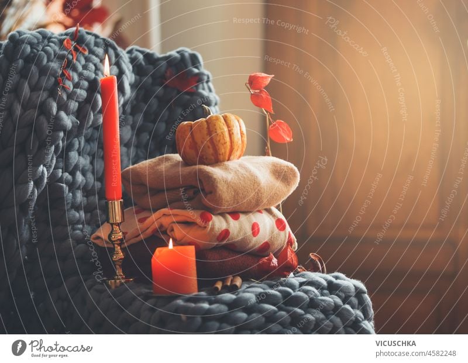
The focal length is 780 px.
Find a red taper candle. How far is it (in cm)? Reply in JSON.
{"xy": [111, 135], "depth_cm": 102.3}
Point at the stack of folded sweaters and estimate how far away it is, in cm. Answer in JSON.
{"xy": [214, 213], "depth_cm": 102.1}
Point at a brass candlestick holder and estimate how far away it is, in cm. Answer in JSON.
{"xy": [116, 241], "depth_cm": 102.3}
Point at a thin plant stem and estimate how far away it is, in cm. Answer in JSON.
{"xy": [268, 135], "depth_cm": 117.6}
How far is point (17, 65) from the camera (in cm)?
103.1
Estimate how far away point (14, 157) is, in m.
1.030
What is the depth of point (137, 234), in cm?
104.6
